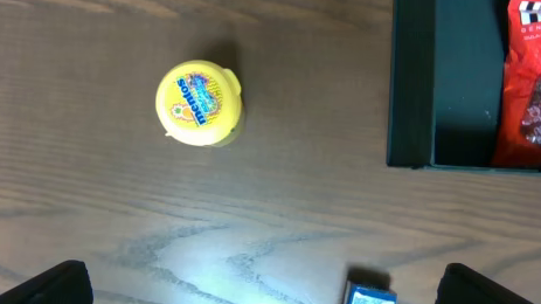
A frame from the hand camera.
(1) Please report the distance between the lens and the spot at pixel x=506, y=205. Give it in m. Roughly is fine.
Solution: 0.34 metres
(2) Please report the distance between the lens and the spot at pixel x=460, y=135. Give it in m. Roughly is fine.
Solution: 0.34 metres
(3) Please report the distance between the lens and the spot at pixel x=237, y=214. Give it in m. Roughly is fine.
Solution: 0.34 metres
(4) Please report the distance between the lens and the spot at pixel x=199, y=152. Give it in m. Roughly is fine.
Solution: 0.34 metres
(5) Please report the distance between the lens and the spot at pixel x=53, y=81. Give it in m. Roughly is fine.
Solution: 0.33 metres
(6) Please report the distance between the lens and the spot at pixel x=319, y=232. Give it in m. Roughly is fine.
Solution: 0.34 metres
